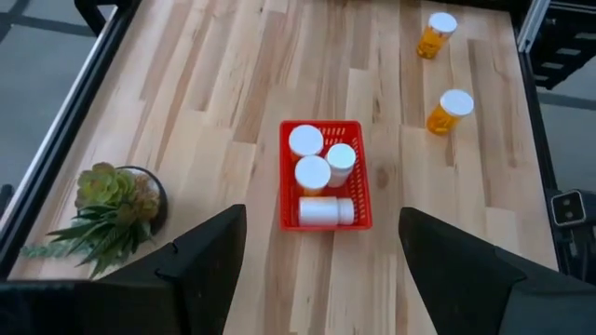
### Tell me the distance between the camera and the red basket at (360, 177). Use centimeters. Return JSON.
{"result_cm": 40.1}

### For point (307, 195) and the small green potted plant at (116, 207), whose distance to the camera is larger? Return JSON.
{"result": "point (307, 195)"}

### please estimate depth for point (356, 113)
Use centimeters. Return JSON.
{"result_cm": 49.8}

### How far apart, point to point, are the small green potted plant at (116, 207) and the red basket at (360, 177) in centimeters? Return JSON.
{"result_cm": 29.3}

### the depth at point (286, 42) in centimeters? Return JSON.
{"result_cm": 55.0}

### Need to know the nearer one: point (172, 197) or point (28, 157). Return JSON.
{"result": "point (172, 197)"}

